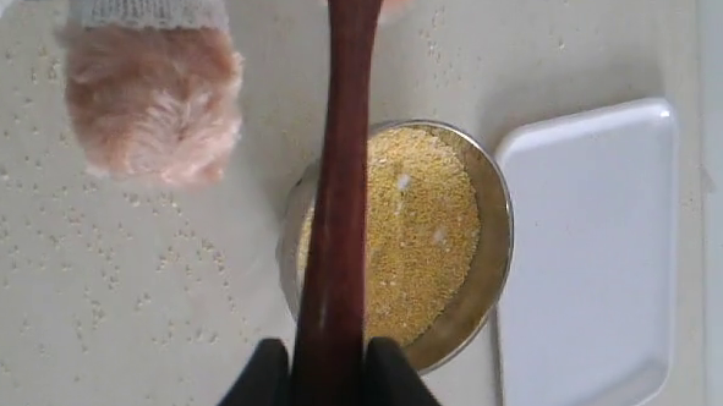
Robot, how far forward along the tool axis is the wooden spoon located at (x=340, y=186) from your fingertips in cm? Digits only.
0.6
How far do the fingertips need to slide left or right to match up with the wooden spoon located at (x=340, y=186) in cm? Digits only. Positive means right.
0.3
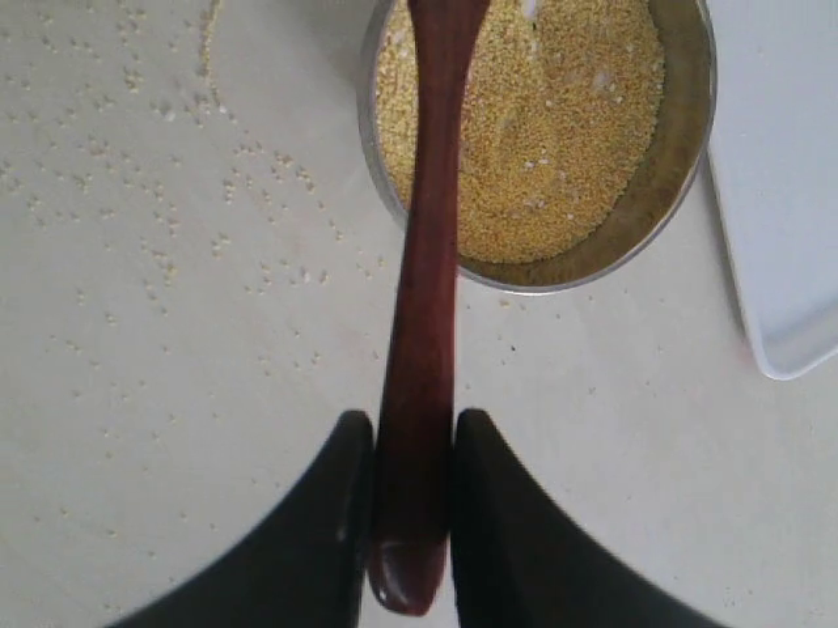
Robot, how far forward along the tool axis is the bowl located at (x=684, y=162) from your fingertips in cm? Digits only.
15.3
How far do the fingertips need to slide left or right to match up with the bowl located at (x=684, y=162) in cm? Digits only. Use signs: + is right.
10.7
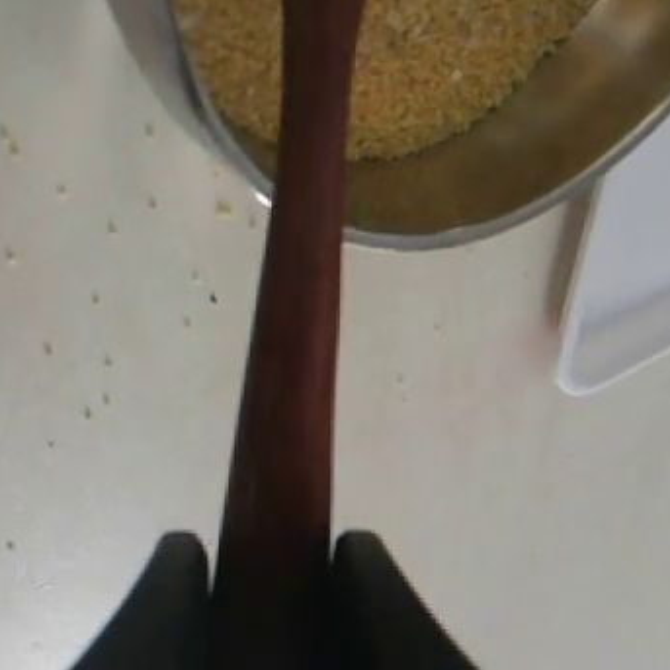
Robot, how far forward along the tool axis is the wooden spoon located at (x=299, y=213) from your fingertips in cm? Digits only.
0.9
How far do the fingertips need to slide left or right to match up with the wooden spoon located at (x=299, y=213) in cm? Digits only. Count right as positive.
0.4
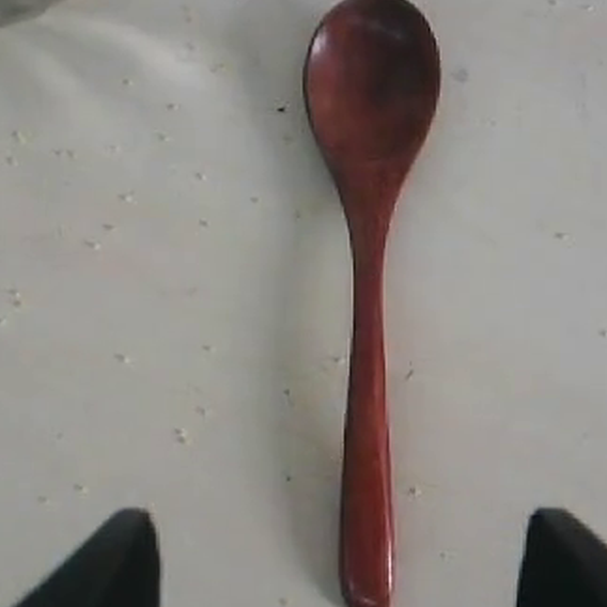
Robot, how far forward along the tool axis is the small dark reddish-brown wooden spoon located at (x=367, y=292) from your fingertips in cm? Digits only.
15.6
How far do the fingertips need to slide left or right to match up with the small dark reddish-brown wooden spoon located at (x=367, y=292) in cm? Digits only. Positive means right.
0.9
